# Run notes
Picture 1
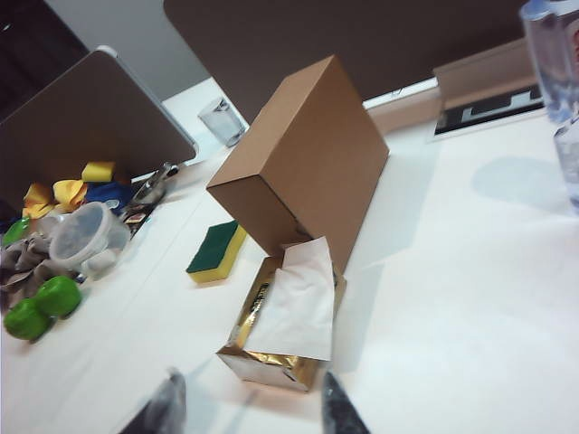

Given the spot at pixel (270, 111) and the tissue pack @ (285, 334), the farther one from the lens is the spot at pixel (270, 111).
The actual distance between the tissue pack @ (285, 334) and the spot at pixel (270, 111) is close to 28 centimetres.
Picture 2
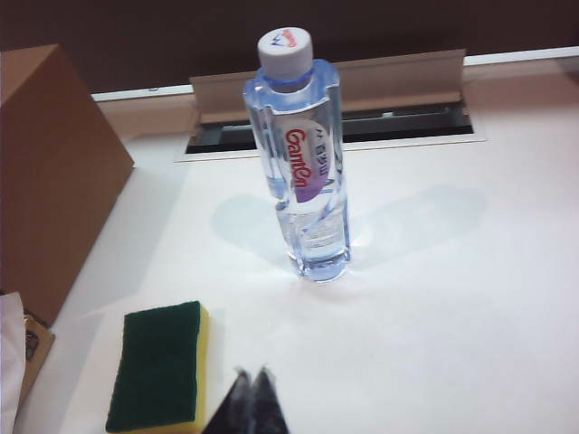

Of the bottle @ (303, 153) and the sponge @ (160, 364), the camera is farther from the sponge.
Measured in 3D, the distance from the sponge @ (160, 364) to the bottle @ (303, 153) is 21 centimetres.
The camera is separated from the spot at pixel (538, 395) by 31 centimetres.
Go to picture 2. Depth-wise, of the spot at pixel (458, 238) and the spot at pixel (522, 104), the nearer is the spot at pixel (458, 238).
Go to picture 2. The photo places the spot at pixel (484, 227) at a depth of 41 centimetres.
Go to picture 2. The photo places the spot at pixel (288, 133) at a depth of 26 centimetres.
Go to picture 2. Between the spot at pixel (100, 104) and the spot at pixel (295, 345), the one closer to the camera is the spot at pixel (295, 345).
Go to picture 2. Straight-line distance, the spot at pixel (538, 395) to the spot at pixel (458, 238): 15 centimetres.
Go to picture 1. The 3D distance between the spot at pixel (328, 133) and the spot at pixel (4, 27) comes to 373 centimetres.
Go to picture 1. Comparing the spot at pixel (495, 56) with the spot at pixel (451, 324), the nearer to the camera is the spot at pixel (451, 324).
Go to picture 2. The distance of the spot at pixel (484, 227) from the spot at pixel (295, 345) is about 22 centimetres.
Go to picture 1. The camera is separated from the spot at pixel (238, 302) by 58 centimetres.
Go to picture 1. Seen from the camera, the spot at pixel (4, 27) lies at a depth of 314 centimetres.
